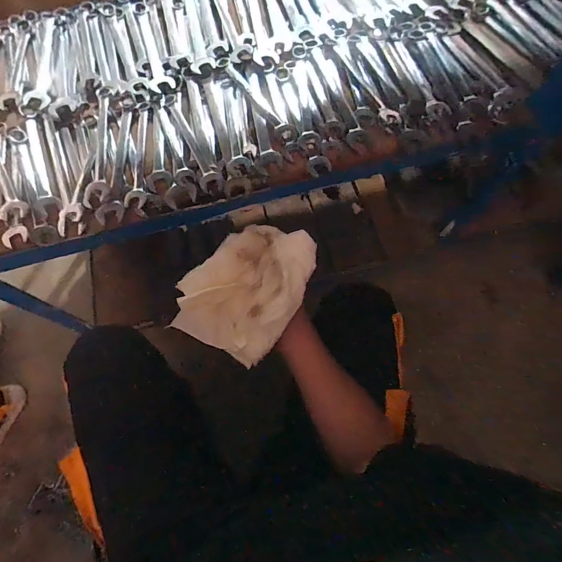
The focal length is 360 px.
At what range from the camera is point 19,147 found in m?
0.616

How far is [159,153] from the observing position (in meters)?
0.618

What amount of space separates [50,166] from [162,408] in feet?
1.484

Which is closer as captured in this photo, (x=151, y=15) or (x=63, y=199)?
(x=63, y=199)

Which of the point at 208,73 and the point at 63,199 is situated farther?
the point at 208,73

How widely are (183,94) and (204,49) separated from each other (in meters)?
0.107

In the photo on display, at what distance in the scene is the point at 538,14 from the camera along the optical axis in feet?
2.181

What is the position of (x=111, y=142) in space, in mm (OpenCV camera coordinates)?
(-296, -241, 624)

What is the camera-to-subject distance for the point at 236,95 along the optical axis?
2.096ft

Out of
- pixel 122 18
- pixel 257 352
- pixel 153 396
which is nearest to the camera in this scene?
pixel 257 352

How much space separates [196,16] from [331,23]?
27.7cm

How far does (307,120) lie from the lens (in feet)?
1.995

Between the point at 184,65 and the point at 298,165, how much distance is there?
0.311m

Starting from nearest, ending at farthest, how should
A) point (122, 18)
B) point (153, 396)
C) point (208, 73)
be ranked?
1. point (153, 396)
2. point (208, 73)
3. point (122, 18)

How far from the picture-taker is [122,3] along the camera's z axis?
2.464 ft

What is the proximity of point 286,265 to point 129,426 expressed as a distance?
14.18 inches

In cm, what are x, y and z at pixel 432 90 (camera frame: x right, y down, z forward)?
(26.3, -33.1, 62.0)

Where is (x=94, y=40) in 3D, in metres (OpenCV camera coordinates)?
(-0.375, -0.483, 0.718)

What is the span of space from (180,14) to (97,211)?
0.479m

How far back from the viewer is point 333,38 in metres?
0.665

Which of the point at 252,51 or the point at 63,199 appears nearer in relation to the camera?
the point at 63,199

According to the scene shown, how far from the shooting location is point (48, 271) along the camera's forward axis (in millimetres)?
1239

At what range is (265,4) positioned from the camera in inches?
28.27
